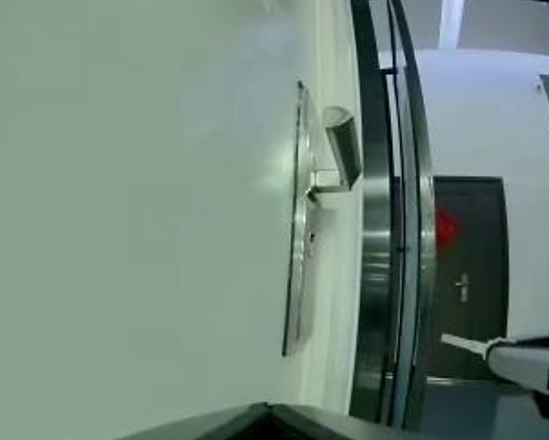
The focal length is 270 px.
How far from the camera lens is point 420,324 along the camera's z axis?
0.577 m

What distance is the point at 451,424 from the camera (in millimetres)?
1543

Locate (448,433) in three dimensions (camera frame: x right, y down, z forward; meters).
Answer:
(1.285, 1.484, 1.425)

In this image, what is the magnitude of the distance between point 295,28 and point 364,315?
570mm

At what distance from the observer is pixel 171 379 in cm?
12.0

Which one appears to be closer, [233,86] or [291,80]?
[233,86]

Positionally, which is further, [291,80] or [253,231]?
[291,80]

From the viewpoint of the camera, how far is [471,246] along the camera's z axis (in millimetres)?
2705

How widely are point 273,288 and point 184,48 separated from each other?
199 mm

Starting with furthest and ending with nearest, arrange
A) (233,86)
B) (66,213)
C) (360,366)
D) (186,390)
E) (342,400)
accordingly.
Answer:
(360,366) > (342,400) > (233,86) > (186,390) > (66,213)

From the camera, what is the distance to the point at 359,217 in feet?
1.466

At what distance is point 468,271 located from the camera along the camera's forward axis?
2.645 m

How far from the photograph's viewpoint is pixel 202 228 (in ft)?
0.510

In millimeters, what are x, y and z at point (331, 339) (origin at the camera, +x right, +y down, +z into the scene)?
(78, 157, 338)

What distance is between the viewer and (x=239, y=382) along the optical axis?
180mm

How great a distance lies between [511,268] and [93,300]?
3645 millimetres

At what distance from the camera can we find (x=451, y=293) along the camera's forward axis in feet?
8.659

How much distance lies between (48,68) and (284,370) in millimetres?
302

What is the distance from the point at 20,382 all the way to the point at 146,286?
0.064m

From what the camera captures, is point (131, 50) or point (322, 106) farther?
point (322, 106)

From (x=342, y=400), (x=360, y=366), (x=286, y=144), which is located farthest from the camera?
(x=360, y=366)

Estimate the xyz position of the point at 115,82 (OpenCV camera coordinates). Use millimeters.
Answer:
(-66, -60, 103)

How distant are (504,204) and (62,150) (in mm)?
3784
